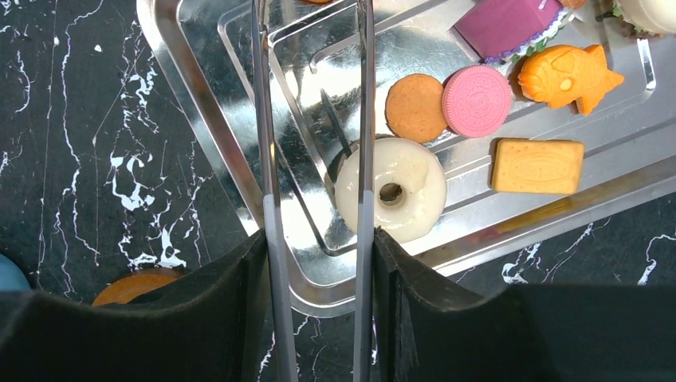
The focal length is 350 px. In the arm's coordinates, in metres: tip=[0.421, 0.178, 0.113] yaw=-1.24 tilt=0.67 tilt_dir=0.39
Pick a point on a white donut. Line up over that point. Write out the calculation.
White donut: pixel (406, 166)
Going straight down, the gripper lands at: (331, 191)
Gap right in the image ≈ 0.046 m
Gap up in the image ≈ 0.021 m
Image right, in the arm's axes = (cos(yaw), sin(yaw)) = (cos(-1.24), sin(-1.24)) = (0.325, -0.946)
Image up, in the arm's axes = (-sin(yaw), cos(yaw)) = (0.946, 0.325)
Move = gap right * image right + gap up * image up = 0.046 * (0.325, -0.946) + 0.021 * (0.946, 0.325) = (0.035, -0.037) m
Goal = tip + move = (0.421, 0.178) + (0.035, -0.037) = (0.456, 0.141) m
Length of the move = sqrt(0.035^2 + (-0.037)^2) = 0.051 m
Lined up already (within 0.02 m)? 0.051 >= 0.02, so no
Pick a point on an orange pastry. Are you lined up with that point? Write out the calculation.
Orange pastry: pixel (567, 76)
Going straight down, the gripper lands at: (331, 191)
Gap right in the image ≈ 0.142 m
Gap up in the image ≈ 0.074 m
Image right, in the arm's axes = (cos(yaw), sin(yaw)) = (cos(-1.24), sin(-1.24)) = (0.325, -0.946)
Image up, in the arm's axes = (-sin(yaw), cos(yaw)) = (0.946, 0.325)
Move = gap right * image right + gap up * image up = 0.142 * (0.325, -0.946) + 0.074 * (0.946, 0.325) = (0.116, -0.110) m
Goal = tip + move = (0.421, 0.178) + (0.116, -0.110) = (0.537, 0.068) m
Length of the move = sqrt(0.116^2 + (-0.110)^2) = 0.160 m
Lined up (within 0.02 m)? 0.160 >= 0.02, so no
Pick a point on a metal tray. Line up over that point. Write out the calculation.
Metal tray: pixel (491, 223)
Going straight down, the gripper lands at: (331, 191)
Gap right in the image ≈ 0.114 m
Gap up in the image ≈ -0.023 m
Image right, in the arm's axes = (cos(yaw), sin(yaw)) = (cos(-1.24), sin(-1.24)) = (0.325, -0.946)
Image up, in the arm's axes = (-sin(yaw), cos(yaw)) = (0.946, 0.325)
Move = gap right * image right + gap up * image up = 0.114 * (0.325, -0.946) + (-0.023) * (0.946, 0.325) = (0.015, -0.115) m
Goal = tip + move = (0.421, 0.178) + (0.015, -0.115) = (0.436, 0.063) m
Length of the move = sqrt(0.015^2 + (-0.115)^2) = 0.116 m
Lined up already (within 0.02 m)? 0.116 >= 0.02, so no
